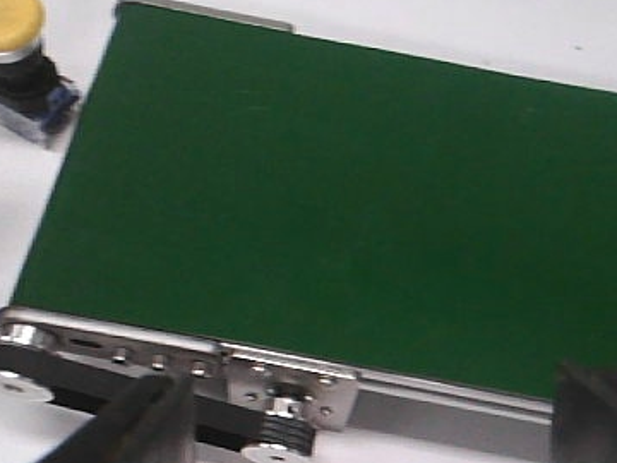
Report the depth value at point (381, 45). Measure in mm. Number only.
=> 465
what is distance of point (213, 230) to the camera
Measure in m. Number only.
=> 0.328
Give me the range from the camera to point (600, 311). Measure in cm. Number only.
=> 31.7
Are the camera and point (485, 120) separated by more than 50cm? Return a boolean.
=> False
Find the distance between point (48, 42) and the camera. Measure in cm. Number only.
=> 45.5
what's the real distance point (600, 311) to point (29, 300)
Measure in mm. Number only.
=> 211
